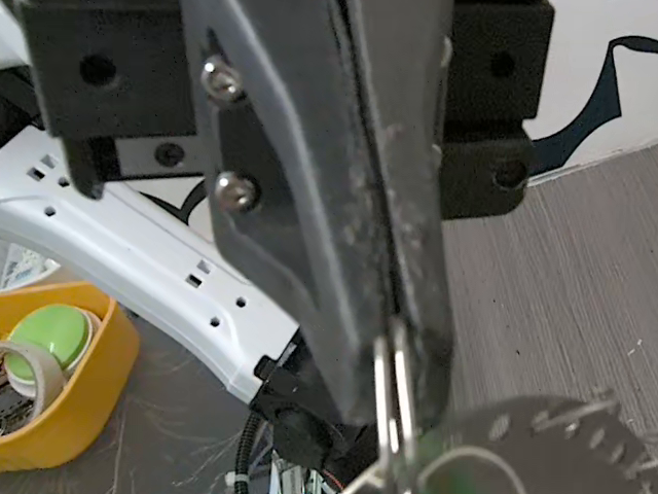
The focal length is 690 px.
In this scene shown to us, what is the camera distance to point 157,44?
0.138 meters

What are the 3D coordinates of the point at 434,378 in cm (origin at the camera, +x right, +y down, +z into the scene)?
(1.3, 1.4, 8.0)

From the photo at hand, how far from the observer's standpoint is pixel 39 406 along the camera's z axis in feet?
2.184

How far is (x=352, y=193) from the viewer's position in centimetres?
8.6

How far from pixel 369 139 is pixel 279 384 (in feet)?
1.195

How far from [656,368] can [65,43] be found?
1.554 feet

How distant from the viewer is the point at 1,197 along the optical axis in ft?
1.452

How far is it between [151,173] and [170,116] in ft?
0.057

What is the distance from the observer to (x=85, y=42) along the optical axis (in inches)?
5.37

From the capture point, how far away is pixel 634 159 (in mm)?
642

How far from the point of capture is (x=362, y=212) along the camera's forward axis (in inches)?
3.35

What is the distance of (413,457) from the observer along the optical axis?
3.29 inches

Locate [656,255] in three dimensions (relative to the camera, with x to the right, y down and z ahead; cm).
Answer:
(28.4, 0.8, 55.4)

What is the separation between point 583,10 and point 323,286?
2.123 ft

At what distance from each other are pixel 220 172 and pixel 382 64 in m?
0.046

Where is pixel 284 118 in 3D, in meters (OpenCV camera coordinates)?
(-0.005, -0.016, 0.095)

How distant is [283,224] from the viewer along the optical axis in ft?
0.428
